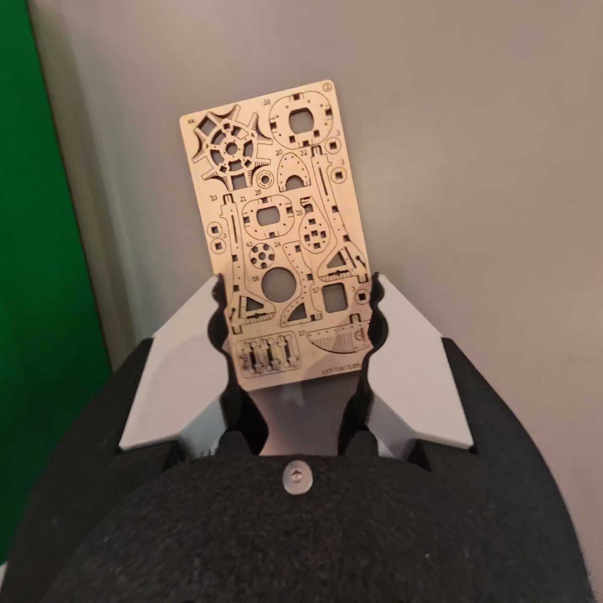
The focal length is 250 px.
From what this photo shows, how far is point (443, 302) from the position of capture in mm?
151

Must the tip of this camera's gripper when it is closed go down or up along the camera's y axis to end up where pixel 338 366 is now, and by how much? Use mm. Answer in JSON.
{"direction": "down", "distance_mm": 54}

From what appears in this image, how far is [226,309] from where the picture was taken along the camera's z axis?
10.3 cm

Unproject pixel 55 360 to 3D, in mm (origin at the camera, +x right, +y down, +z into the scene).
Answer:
(-119, 29, 123)

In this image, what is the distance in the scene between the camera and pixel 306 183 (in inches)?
5.74

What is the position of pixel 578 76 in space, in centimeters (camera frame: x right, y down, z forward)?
(15.3, -12.4, 14.0)

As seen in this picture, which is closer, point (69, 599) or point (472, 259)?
point (69, 599)

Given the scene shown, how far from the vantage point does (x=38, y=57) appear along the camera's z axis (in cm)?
14.8

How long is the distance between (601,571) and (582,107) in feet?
0.914

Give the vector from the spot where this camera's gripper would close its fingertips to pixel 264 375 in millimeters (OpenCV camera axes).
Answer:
(-23, 61, 4)

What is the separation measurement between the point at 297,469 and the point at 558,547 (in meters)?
0.047

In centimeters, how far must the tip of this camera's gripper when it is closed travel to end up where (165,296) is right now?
8.5

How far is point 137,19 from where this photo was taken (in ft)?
0.479

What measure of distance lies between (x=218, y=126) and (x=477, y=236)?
16.3 centimetres

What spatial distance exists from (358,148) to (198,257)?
11.5cm

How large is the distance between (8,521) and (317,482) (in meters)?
0.125

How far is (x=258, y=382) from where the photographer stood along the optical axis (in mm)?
157

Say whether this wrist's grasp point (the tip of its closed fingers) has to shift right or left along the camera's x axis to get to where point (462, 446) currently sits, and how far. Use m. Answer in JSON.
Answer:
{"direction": "right", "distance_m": 0.038}

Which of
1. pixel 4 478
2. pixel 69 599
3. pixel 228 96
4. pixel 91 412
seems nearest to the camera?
pixel 69 599

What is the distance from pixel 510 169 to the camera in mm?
145

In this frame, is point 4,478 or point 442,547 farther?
point 4,478

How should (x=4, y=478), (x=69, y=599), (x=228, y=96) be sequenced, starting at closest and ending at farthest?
(x=69, y=599) < (x=4, y=478) < (x=228, y=96)

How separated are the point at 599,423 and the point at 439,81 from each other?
22.2 cm

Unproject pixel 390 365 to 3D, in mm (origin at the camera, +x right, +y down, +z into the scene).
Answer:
(28, 20, 79)

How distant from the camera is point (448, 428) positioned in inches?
2.45

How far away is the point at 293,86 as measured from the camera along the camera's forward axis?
0.472 ft

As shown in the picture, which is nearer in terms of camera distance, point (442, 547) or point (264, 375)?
point (442, 547)
